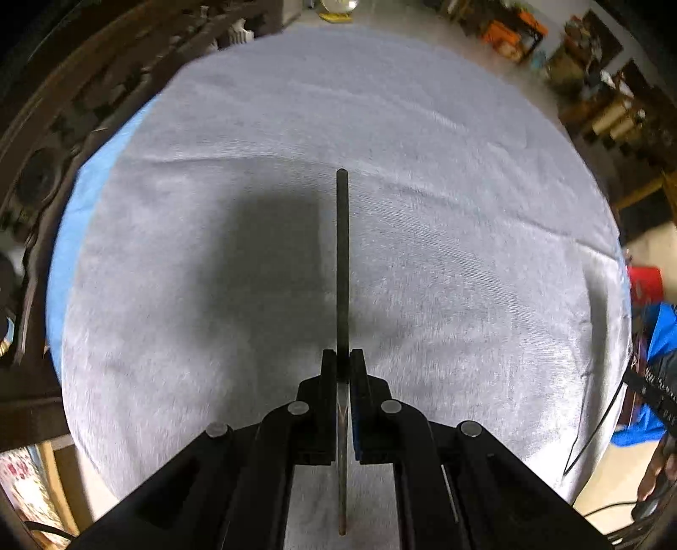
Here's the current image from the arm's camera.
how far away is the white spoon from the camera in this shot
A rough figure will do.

The camera can't see the white spoon from here.

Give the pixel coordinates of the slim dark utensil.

(343, 262)

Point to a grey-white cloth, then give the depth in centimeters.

(444, 237), 14 cm

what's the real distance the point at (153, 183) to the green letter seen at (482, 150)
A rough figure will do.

I don't see the green letter anywhere in the frame.

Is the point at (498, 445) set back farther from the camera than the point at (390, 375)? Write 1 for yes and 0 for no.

0

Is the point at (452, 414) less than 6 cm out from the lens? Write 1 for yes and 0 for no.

0

